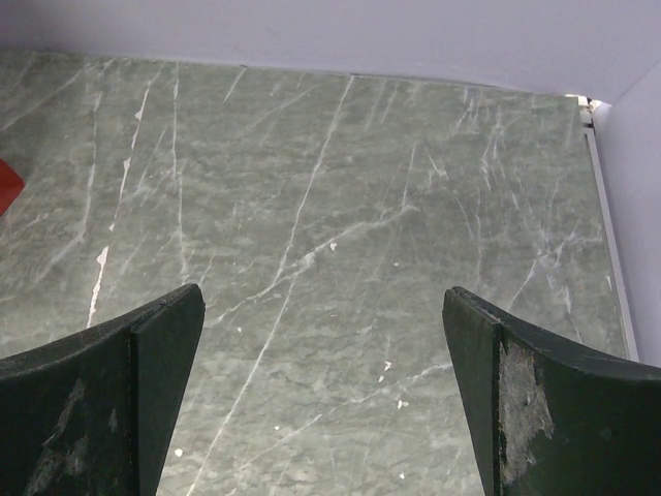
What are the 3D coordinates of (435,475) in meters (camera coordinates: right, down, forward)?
(0.098, 0.232, 0.405)

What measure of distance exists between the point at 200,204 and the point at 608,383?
47.9 cm

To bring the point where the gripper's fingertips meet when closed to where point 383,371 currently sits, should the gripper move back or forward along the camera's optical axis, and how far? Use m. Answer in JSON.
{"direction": "forward", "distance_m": 0.286}

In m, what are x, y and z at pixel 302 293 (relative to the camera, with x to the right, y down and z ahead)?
(-0.041, 0.055, 0.458)

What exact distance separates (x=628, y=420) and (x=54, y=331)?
0.509 meters

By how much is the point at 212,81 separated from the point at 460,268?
0.407 m

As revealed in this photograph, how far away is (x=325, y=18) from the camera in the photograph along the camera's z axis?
484 millimetres

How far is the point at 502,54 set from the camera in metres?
0.521

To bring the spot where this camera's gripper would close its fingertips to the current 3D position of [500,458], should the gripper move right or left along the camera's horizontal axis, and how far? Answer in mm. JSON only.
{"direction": "right", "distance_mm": 43}

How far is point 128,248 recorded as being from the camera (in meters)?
0.462

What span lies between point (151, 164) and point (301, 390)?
325 millimetres

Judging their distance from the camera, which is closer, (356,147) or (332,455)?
(332,455)

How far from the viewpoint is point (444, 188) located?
0.516 meters

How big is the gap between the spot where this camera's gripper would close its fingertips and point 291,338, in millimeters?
307

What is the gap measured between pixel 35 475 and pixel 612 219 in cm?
62.8

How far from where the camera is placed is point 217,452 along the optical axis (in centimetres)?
39.9

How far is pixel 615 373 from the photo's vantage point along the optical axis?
66mm

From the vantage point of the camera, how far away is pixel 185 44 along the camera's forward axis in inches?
21.11

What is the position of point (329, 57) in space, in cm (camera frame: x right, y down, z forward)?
(-1.1, -25.2, 54.4)

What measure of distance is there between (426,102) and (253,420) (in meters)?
0.452

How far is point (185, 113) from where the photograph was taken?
0.527m

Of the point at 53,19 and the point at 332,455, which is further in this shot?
the point at 53,19

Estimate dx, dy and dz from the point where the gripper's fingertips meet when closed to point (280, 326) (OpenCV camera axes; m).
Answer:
(-0.060, 0.072, 0.295)

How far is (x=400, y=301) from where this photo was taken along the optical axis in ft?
1.520
